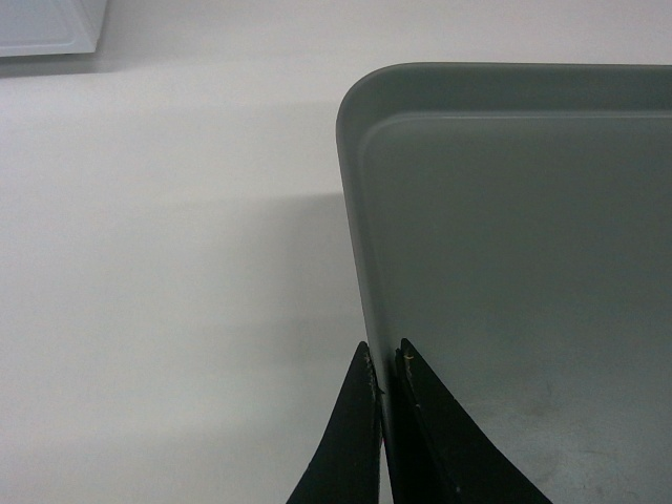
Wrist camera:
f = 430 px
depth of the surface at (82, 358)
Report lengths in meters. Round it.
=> 0.16 m.
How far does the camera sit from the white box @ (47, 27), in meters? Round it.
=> 0.23 m.
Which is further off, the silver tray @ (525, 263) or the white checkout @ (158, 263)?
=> The white checkout.
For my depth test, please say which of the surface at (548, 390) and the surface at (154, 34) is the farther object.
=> The surface at (154, 34).
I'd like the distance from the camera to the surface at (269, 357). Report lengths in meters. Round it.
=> 0.17 m.
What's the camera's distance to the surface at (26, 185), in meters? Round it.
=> 0.21 m.
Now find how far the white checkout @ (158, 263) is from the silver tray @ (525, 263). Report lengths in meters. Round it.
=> 0.15 m.
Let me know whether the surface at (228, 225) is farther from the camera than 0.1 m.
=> Yes.
